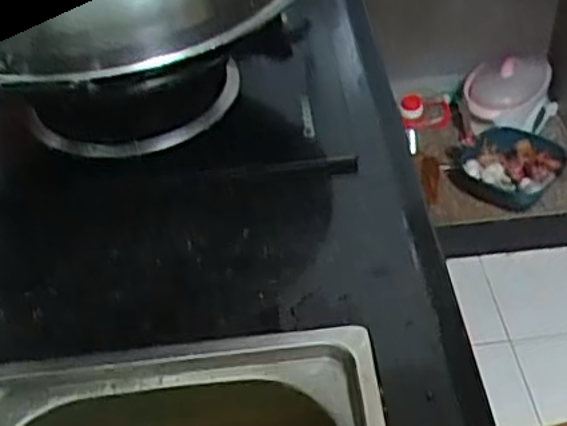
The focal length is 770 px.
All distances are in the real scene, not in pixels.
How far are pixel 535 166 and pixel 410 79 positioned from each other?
318mm

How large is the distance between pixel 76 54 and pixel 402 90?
108.8 cm

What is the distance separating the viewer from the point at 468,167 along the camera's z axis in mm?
1600

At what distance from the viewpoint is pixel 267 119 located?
95.3 centimetres

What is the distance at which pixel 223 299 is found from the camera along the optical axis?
26.26 inches

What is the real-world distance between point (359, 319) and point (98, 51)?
1.067 ft

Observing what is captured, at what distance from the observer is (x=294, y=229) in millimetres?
717

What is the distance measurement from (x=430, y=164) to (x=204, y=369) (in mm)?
1053

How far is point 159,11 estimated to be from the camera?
0.694m

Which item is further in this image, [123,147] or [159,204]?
[123,147]

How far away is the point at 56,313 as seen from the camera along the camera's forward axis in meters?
0.664

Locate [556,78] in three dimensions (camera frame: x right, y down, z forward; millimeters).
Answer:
(614, -301, 1736)

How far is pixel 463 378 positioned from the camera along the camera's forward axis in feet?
2.232

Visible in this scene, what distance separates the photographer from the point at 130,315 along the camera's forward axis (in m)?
0.663

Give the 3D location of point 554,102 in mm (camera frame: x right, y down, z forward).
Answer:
(612, -249, 1744)

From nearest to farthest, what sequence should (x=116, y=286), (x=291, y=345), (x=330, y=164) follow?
(x=291, y=345) → (x=116, y=286) → (x=330, y=164)

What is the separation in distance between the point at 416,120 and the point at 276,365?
3.276ft

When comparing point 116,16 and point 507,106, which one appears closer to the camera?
point 116,16

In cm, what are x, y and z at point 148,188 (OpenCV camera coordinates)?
(-13.2, -2.3, 75.4)

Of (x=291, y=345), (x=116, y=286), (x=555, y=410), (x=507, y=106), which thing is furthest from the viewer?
(x=507, y=106)

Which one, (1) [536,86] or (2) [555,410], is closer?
(2) [555,410]

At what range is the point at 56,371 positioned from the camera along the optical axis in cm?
62.3

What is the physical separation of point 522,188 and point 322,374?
3.647 feet
